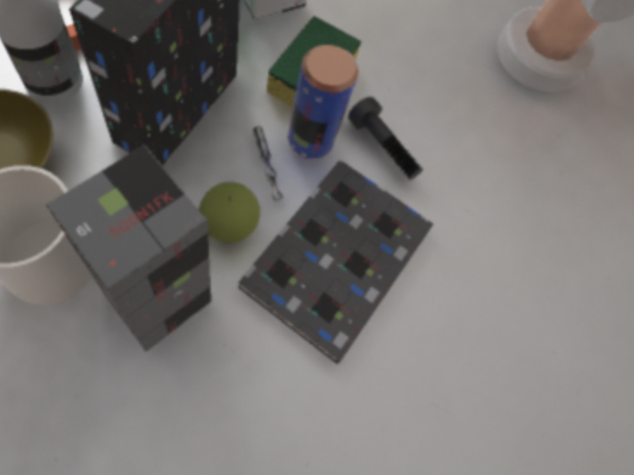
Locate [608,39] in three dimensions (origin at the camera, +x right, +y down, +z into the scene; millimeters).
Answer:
(386, -265, 766)

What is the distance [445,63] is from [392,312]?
12.88 inches

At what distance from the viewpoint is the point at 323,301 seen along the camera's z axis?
0.56 metres

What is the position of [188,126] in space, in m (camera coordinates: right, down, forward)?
(-0.138, -0.121, 0.607)

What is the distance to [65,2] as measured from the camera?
66.0 centimetres

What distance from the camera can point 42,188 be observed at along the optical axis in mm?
495

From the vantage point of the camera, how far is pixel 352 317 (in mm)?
558

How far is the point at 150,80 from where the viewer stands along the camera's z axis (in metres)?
0.47

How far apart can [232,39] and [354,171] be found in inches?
7.46

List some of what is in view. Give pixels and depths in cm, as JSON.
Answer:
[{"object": "mug", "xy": [14, 234], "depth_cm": 54.2}]

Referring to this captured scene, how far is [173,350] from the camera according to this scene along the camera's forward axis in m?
0.54

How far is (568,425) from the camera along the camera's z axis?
1.872 ft

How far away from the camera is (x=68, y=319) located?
53.3 centimetres
